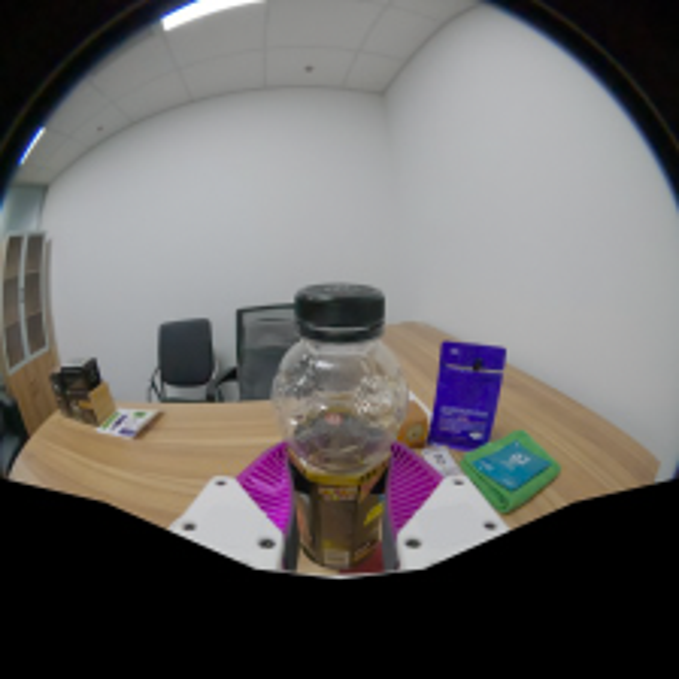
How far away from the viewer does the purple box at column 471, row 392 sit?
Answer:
42.5 cm
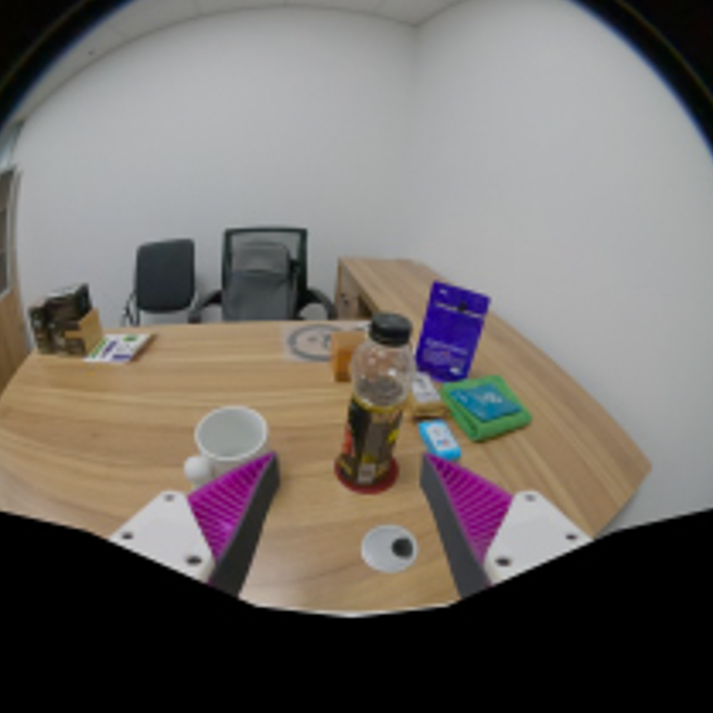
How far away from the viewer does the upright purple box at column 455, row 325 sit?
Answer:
57.9 cm
